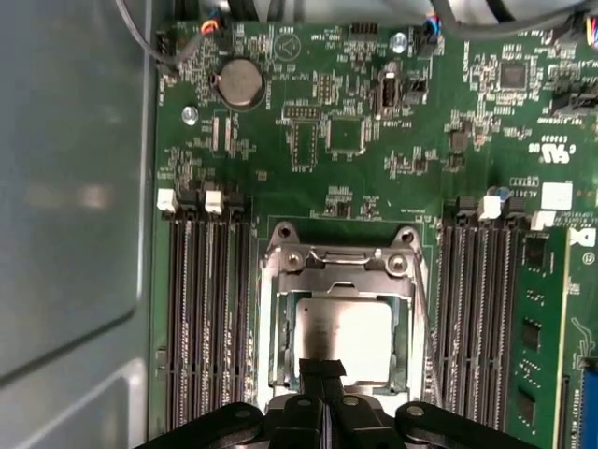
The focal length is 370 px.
Along the camera's viewing axis, the cpu cover located at column 345, row 273 is 16 cm out.
Of the pair point column 452, row 293 and point column 316, row 372, the one farther out is point column 452, row 293.
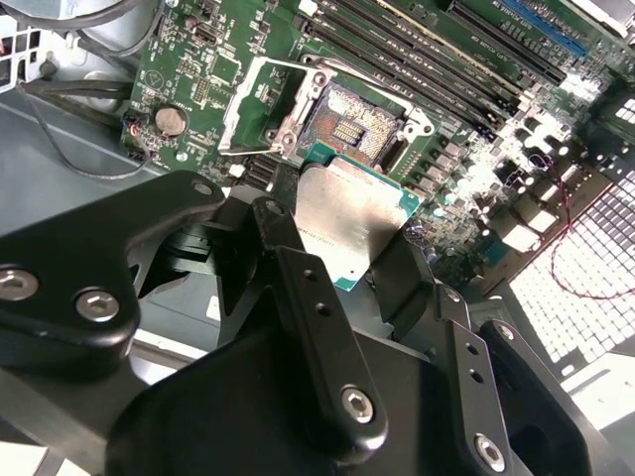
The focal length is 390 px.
Along the camera's viewing axis, the cpu cover located at column 249, row 104 is 27 cm out.
